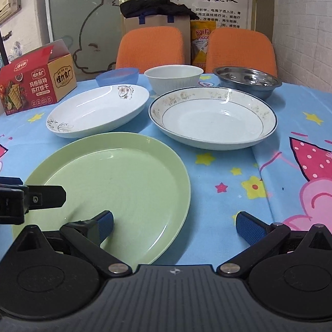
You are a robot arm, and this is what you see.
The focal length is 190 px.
**Tell me the distance from the viewpoint to the white gilt-rimmed deep plate at pixel (212, 119).**
270 millimetres

**In terms of distance to the camera, which is greater: the matte pale-green round plate at pixel (115, 183) or the surface at (166, 91)?**
the surface at (166, 91)

**What is the Euclidean distance between the surface at (116, 190) and the white gilt-rimmed deep plate at pixel (212, 119)?**
172 millimetres

**Which sits in front relative to the camera, the surface at (301, 107) or the surface at (85, 75)?**
the surface at (301, 107)

